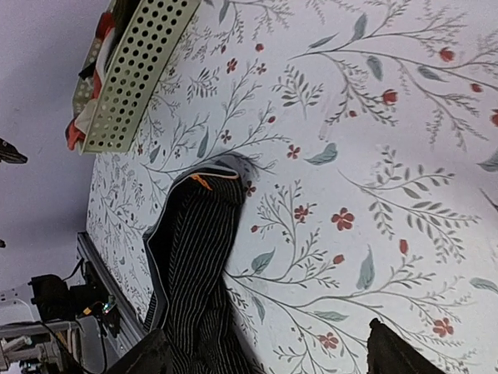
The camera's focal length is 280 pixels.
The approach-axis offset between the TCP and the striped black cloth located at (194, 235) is 17 cm.
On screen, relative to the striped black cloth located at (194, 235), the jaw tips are lower.
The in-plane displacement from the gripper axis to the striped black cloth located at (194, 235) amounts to 7 cm left and 6 cm down.
